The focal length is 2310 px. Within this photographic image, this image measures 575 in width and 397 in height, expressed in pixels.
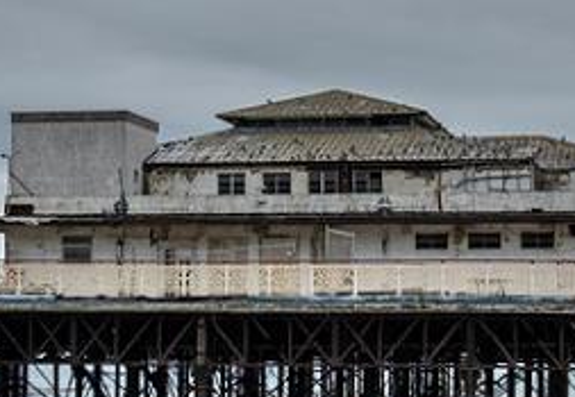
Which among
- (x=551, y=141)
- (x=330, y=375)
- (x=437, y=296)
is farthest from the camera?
(x=330, y=375)

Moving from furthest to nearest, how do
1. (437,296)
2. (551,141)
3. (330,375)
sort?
1. (330,375)
2. (551,141)
3. (437,296)

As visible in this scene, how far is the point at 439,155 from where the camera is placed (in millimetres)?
50066

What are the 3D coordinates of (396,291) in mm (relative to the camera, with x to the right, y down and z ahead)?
(2043, 1746, 43267)

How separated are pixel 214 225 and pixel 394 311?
765cm

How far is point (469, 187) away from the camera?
4911cm

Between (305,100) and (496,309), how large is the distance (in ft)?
38.6

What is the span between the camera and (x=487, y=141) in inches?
1988

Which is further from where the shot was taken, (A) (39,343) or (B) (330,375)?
(B) (330,375)

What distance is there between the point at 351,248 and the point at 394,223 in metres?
1.12

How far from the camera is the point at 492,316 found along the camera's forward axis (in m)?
44.2

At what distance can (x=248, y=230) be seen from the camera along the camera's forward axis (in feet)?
163

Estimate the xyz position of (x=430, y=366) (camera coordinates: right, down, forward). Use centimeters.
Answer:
(263, 309, 4240)

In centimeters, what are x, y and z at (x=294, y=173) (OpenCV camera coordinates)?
(15, -55, 5080)

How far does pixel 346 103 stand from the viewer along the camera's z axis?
52.9m

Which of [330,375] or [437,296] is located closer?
[437,296]

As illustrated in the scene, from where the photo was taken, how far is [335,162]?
50387mm

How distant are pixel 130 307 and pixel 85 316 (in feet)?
6.53

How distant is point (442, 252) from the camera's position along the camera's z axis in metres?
48.4

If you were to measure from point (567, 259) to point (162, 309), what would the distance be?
29.3 feet

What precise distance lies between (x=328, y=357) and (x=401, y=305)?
279 cm

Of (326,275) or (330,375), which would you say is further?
(330,375)

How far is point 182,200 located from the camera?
162 feet
